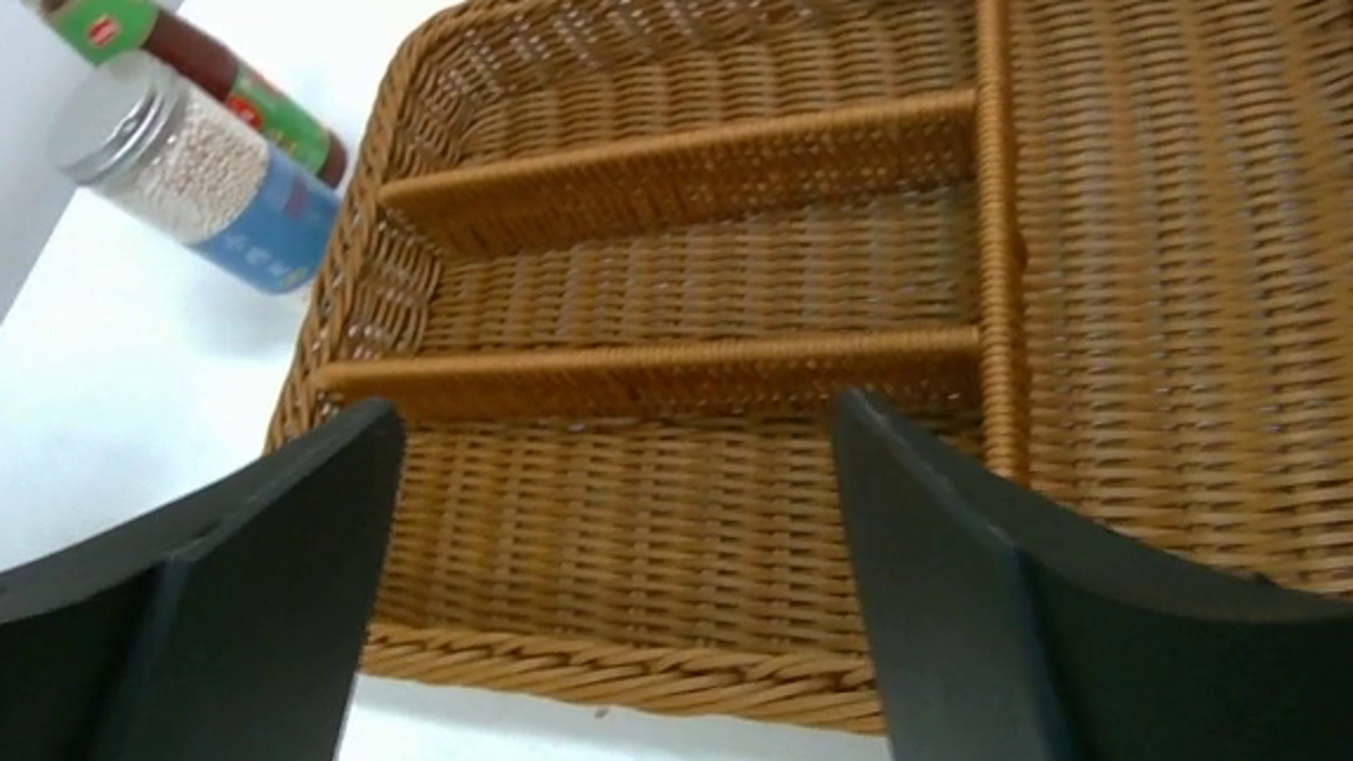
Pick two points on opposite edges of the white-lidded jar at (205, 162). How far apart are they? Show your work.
True span ≈ 5.5 cm
Opposite edges: (166, 229), (233, 115)
Span in the image = √((233 − 166)² + (229 − 115)²) = 132 px
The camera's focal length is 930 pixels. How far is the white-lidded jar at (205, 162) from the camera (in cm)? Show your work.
Distance from the camera = focal length × true span / span in the image = 930 × 5.5 / 132 = 38.8 cm
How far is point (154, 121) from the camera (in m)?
0.359
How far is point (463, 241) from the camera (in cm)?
41.8
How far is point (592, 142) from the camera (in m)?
0.434
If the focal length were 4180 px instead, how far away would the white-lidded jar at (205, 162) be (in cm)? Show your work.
Distance from the camera = focal length × true span / span in the image = 4180 × 5.5 / 132 = 174.2 cm
